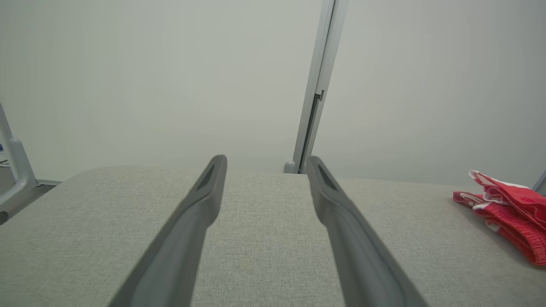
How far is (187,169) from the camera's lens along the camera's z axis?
1.502 feet

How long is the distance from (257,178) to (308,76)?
39.8 centimetres

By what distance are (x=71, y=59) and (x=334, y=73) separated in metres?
0.821

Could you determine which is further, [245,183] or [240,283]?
[245,183]

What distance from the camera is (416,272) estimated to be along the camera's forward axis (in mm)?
254

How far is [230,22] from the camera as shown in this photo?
59.8 cm

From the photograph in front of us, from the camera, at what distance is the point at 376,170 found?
82.8 cm

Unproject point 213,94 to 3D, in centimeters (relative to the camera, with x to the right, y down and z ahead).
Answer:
(-19.2, -16.9, 68.5)

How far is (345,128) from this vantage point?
74.9cm

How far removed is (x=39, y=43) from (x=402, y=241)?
41.32 inches

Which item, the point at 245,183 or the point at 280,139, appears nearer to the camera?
the point at 245,183

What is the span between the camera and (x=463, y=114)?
734mm

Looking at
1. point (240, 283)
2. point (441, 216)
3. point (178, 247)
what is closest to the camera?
point (178, 247)

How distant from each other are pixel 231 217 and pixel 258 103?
46.0 centimetres

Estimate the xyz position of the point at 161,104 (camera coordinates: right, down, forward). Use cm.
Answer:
(-36.8, -13.9, 69.4)

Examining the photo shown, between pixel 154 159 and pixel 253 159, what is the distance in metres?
0.369

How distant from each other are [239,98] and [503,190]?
0.652 m

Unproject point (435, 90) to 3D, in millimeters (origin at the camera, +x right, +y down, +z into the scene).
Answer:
(548, -187, 695)

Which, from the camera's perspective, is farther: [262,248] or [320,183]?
[262,248]

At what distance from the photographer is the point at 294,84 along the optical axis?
0.677 metres

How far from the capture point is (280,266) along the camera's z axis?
24.5cm

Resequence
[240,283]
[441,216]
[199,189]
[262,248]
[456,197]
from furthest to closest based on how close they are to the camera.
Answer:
[456,197] > [441,216] > [262,248] > [240,283] > [199,189]

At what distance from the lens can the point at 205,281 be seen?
219 millimetres
